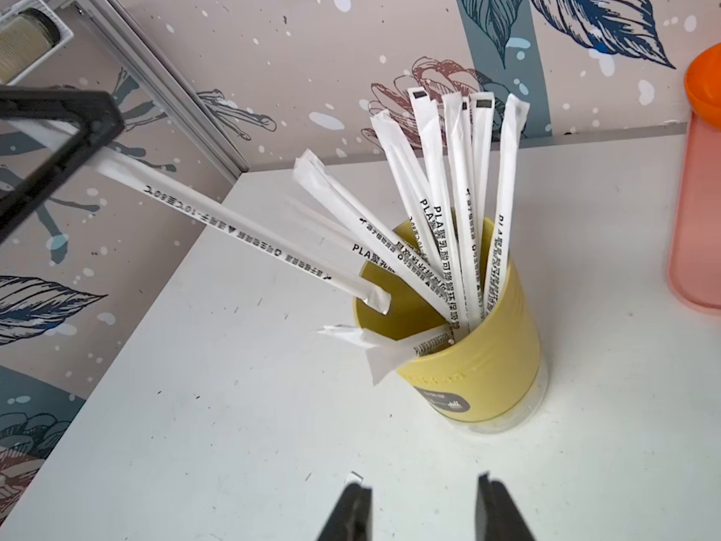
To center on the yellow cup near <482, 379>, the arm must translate right.
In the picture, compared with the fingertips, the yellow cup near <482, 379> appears higher.
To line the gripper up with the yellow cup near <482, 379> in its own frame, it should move 41 millimetres right and 108 millimetres down.
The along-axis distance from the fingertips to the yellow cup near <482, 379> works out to 160 millimetres.
